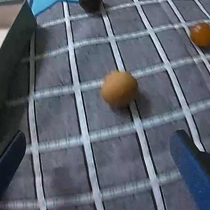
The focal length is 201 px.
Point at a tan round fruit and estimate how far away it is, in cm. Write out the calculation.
Location: (119, 89)
Endpoints: (105, 101), (132, 76)
Span in pixels = sqrt((132 - 105)**2 + (101 - 76)**2) = 37 px
Physical span ~ 2.6 cm
Depth = focal length * physical span / span in pixels = 201 * 2.6 / 37 = 14.1 cm
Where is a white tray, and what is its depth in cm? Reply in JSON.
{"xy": [17, 30], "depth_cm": 17.2}
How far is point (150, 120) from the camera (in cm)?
14.2
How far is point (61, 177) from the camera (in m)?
0.126
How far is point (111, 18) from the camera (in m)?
0.202
